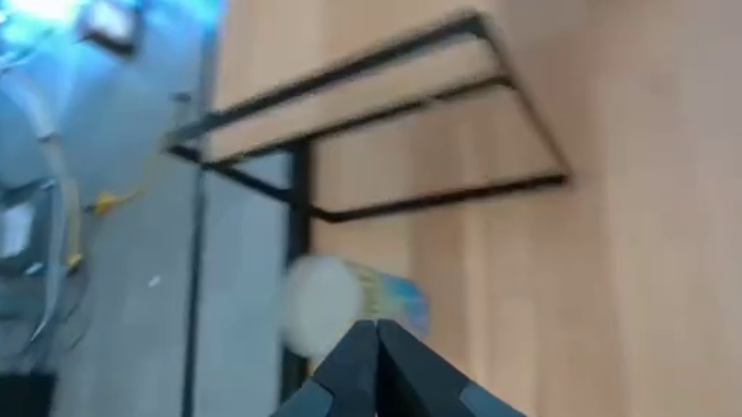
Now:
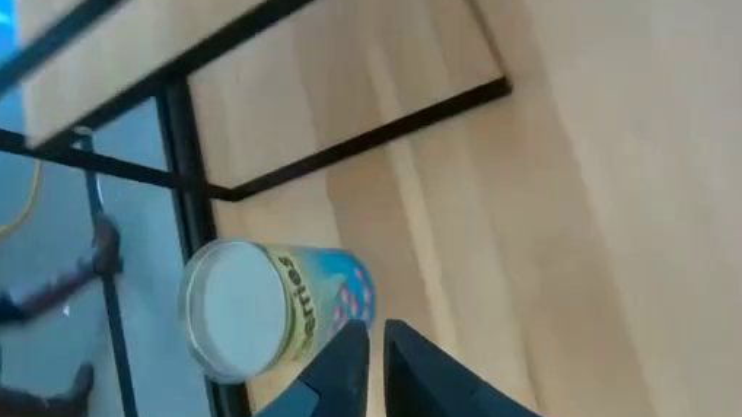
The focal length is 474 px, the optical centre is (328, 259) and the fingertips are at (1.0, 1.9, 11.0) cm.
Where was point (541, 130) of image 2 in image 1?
[589, 219]
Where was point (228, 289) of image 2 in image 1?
[319, 292]
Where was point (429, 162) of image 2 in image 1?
[494, 225]
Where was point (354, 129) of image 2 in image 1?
[439, 186]
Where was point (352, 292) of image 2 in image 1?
[409, 312]
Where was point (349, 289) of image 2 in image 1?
[407, 309]
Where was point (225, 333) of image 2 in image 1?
[311, 326]
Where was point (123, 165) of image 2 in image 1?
[253, 180]
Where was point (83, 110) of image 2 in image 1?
[252, 150]
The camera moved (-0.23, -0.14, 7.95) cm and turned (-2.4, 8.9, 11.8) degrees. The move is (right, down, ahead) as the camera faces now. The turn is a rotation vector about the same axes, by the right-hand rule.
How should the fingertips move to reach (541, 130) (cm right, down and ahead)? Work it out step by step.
Match in image 1: (589, 219)
Lens distortion: small
Without the rotation = (589, 219) rotated by (2.4, -8.9, -11.8) degrees = (487, 160)
Parallax in x = 487 − 541 = -54 px
Pixels from centre = 487 − 328 = 159 px
Depth = (focal length × move right − pixels from centre × move ahead) / parallax = (474 × (-0.23) − 159 × 7.95) / (-54) = (-109.02 − 1264.05) / (-54) = -1373.07 / (-54) = 25.4 cm
Right of the camera = (x − centre x) × depth / focal length = (541 − 328) × 25.4 / 474 = 11.4 cm
Down from the camera = (y − centre y) × depth / focal length = (130 − 259) × 25.4 / 474 = -6.9 cm
From the fingertips = (right, down, depth) − fingertips = (11.4, -6.9, 25.4) − (1.0, 1.9, 11.0) = (10.4, -8.8, 14.4) cm
Would the fingertips close on that exact spot? no
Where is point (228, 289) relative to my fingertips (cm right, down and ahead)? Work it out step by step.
Match in image 1: (319, 292)
Lens distortion: small
Without the rotation = (319, 292) rotated by (2.4, -8.9, -11.8) degrees = (250, 281)
Parallax in x = 250 − 228 = 22 px
Pixels from centre = 250 − 328 = -78 px
Depth = (focal length × move right − pixels from centre × move ahead) / parallax = (474 × (-0.23) − (-78) × 7.95) / 22 = (-109.02 − (-620.1)) / 22 = 511.08 / 22 = 23.2 cm
Right of the camera = (x − centre x) × depth / focal length = (228 − 328) × 23.2 / 474 = -4.9 cm
Down from the camera = (y − centre y) × depth / focal length = (289 − 259) × 23.2 / 474 = 1.5 cm
From the fingertips = (right, down, depth) − fingertips = (-4.9, 1.5, 23.2) − (1.0, 1.9, 11.0) = (-5.9, -0.4, 12.2) cm
Would the fingertips close on that exact spot? no
